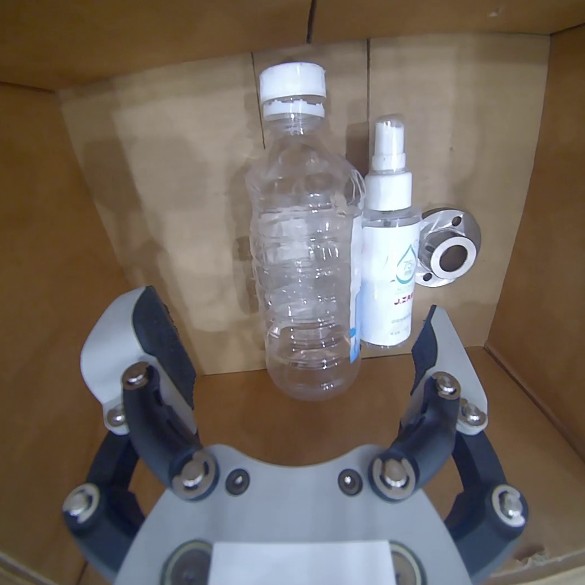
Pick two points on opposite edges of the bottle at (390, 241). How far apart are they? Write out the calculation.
True size ≈ 12.6 cm
Edges: (385, 347), (397, 116)
Apparent size = sqrt((397 - 385)^2 + (347 - 116)^2) = 231 px
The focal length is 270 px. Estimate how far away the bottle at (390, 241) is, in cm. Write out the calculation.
Distance = focal length * true size / apparent size = 270 * 12.6 / 231 = 14.7 cm
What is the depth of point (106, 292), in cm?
17.6
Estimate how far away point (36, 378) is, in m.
0.122
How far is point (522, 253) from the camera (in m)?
0.180
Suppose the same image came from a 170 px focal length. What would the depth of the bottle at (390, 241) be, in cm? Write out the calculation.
Distance = focal length * true size / apparent size = 170 * 12.6 / 231 = 9.3 cm
